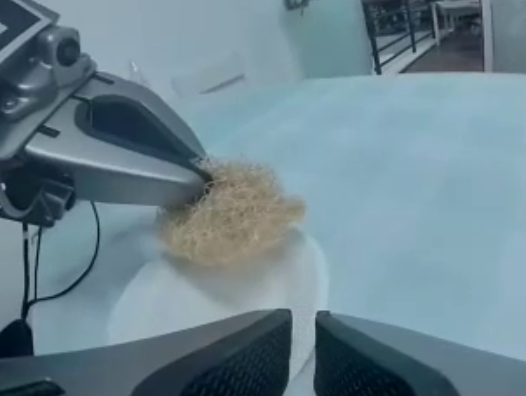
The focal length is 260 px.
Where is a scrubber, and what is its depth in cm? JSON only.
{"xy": [230, 213], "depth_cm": 13.5}
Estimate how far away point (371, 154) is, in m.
0.240
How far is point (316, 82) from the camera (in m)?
0.499
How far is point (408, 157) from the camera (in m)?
0.220
